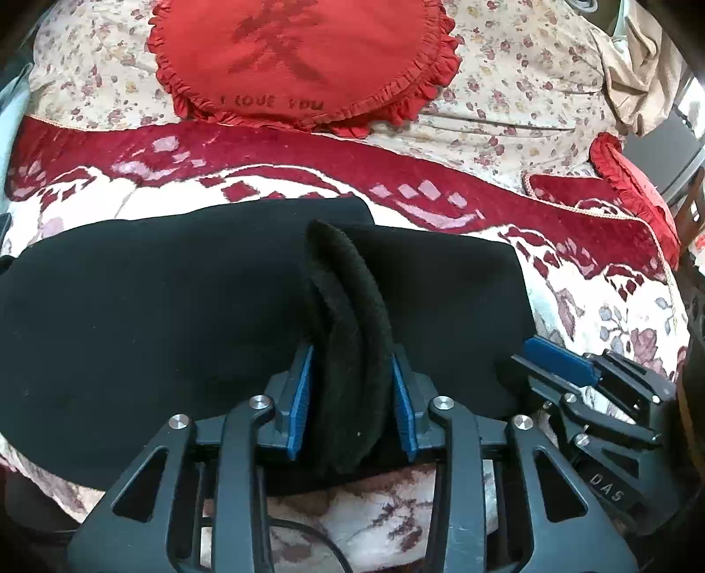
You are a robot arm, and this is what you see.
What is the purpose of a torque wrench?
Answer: A torque wrench is used to tighten a fastener to a specified torque.
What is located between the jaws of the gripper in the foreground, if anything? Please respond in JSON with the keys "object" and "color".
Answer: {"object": "folded fabric", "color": "black"}
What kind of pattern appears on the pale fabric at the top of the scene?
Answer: A small floral print.
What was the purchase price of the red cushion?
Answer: Cannot be determined from the photo.
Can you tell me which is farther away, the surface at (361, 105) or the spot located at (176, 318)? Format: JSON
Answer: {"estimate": "surface at (361, 105)"}
